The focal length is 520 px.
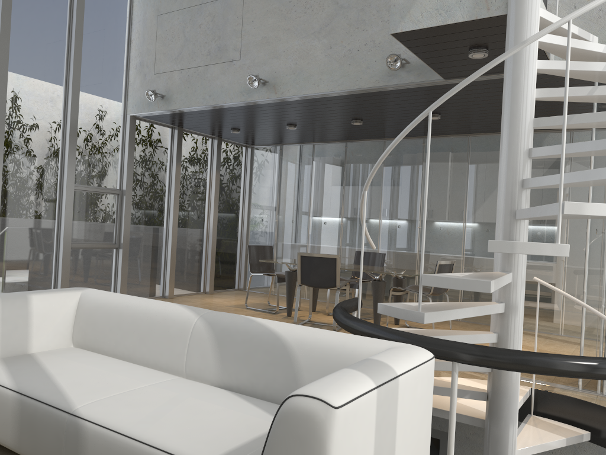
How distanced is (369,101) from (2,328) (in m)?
4.36

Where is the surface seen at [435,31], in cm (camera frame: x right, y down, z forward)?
(96, -143, 382)

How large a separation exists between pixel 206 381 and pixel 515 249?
5.56 feet

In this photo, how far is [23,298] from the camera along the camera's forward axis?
319 cm

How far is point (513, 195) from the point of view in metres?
3.36

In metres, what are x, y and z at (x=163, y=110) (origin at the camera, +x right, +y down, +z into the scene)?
(-1.89, -1.58, 7.10)

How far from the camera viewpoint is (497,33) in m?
3.80

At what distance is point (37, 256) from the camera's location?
655cm

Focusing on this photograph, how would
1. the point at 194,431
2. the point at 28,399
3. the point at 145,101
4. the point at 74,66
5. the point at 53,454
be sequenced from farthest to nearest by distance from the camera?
the point at 145,101, the point at 74,66, the point at 28,399, the point at 53,454, the point at 194,431

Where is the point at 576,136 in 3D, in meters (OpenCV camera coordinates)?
(3.57, -1.18, 6.84)

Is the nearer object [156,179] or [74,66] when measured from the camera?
[74,66]

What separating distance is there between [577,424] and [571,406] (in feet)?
0.44

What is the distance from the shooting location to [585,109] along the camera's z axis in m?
5.79

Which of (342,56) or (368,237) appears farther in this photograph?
(342,56)

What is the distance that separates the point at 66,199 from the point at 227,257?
3381mm

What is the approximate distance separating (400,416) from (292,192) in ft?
24.3

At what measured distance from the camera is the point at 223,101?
650cm

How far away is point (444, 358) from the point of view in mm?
2532

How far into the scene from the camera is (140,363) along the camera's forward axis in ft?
9.92

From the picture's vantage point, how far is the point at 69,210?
6.75 metres

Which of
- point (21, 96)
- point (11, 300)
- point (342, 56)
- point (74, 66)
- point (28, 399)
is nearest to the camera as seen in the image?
point (28, 399)

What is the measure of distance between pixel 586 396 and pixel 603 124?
2.24 metres

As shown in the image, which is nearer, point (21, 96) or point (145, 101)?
point (21, 96)
